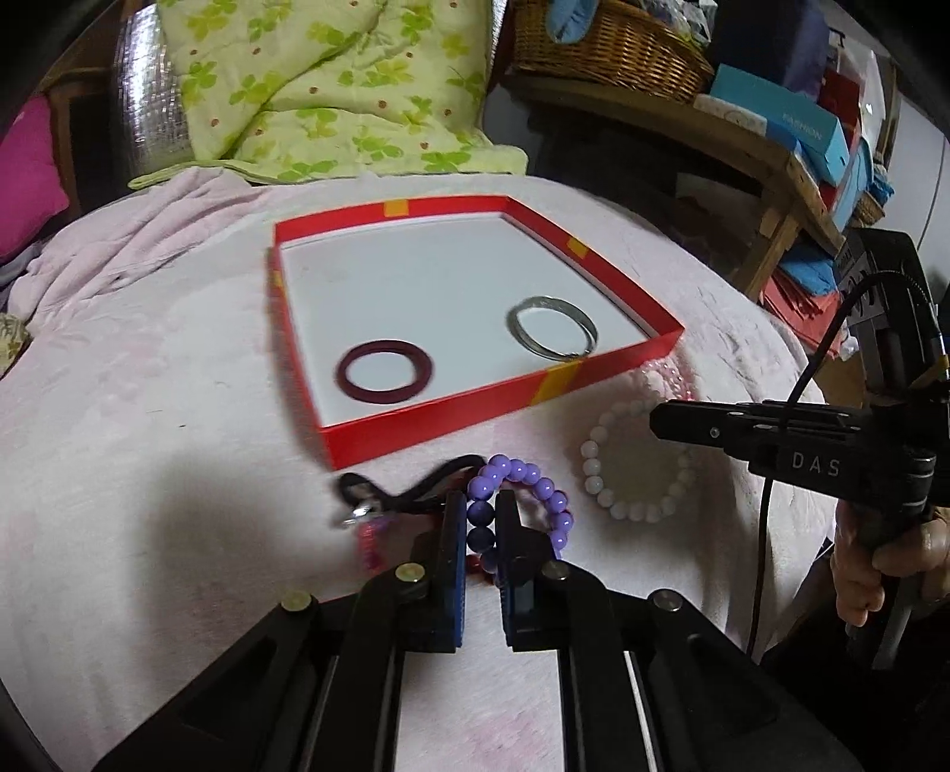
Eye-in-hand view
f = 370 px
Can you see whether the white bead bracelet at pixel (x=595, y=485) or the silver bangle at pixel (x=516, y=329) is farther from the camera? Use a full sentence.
Of the white bead bracelet at pixel (x=595, y=485) and the silver bangle at pixel (x=516, y=329), the one farther from the camera is the silver bangle.

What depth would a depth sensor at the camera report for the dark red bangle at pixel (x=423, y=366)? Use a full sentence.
The z-distance from the camera to the dark red bangle at pixel (x=423, y=366) is 20.8 centimetres.

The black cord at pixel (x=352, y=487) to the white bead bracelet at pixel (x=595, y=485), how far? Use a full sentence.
The real-world distance between the black cord at pixel (x=352, y=487) and the white bead bracelet at pixel (x=595, y=485) is approximately 12.1 centimetres.

